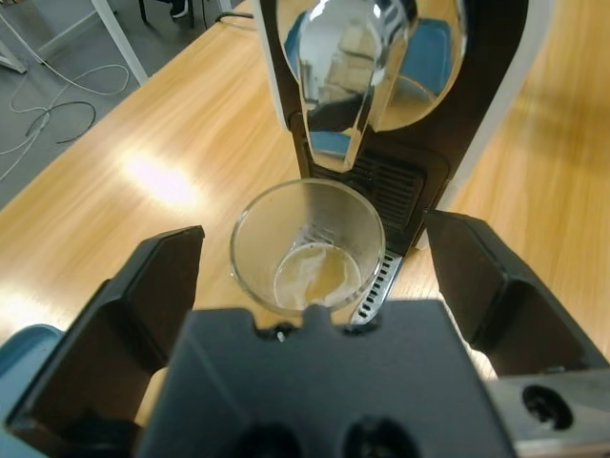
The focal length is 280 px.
the spot at x=198, y=99 vs the spot at x=103, y=50 nearer: The spot at x=198, y=99
the spot at x=145, y=252 / the spot at x=36, y=83 distance: 2.717 m
more remote of the spot at x=414, y=196 and the spot at x=54, y=181: The spot at x=54, y=181
direct distance the spot at x=538, y=317–the spot at x=54, y=181: 0.431 m
measured depth of the spot at x=36, y=83: 1.813 m
measured depth of the spot at x=538, y=317: 0.068 m
